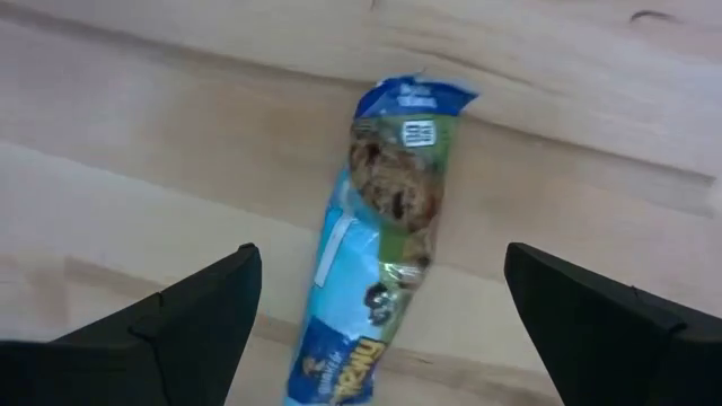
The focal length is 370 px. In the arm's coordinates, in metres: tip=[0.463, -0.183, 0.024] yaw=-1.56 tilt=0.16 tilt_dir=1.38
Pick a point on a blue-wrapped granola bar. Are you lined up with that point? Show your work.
Blue-wrapped granola bar: at (384, 244)
Going straight down, the gripper lands at: (396, 249)
Offset right in the image ≈ -0.003 m
Offset up in the image ≈ 0.001 m
Image right, in the arm's axes = (cos(yaw), sin(yaw)) = (cos(-1.56), sin(-1.56)) = (0.011, -1.000)
Image up, in the arm's axes = (-sin(yaw), cos(yaw)) = (1.000, 0.011)
Move = offset right · image right + offset up · image up = -0.003 · (0.011, -1.000) + 0.001 · (1.000, 0.011) = (0.001, 0.003) m
Goal = tip + move = (0.463, -0.183) + (0.001, 0.003) = (0.464, -0.180) m
Length of the move = √(0.001² + 0.003²) = 0.003 m
Lined up (within 0.02 m)? 0.003 < 0.02, so yes
